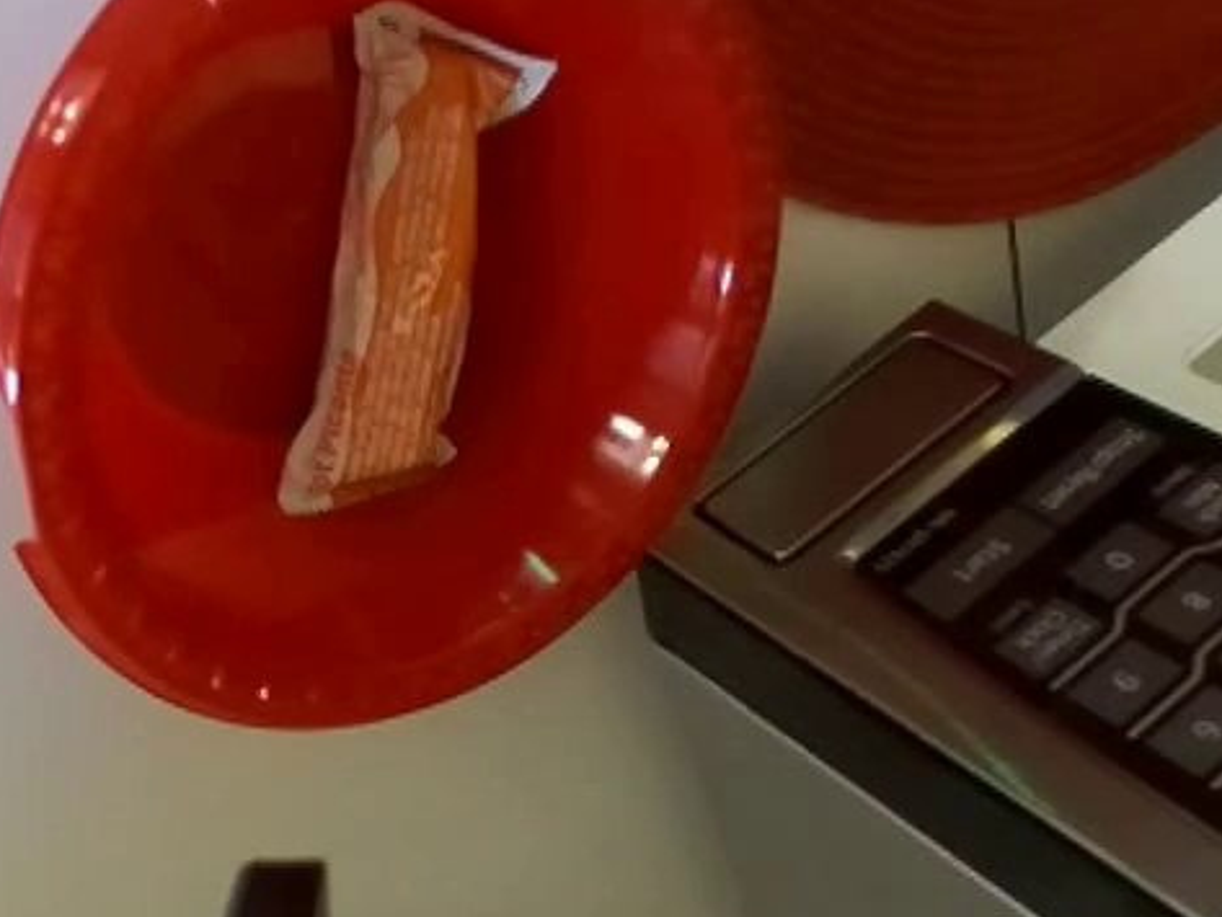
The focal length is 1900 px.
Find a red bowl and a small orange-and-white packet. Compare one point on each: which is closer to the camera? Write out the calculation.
Red bowl: at (277, 618), depth ≈ 32.7 cm
Small orange-and-white packet: at (448, 83), depth ≈ 29.6 cm
Compare the depths: 29.6 < 32.7
Closer to the camera: small orange-and-white packet
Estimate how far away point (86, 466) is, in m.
0.29
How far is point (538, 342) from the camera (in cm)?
34.2
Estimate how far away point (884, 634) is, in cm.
34.7
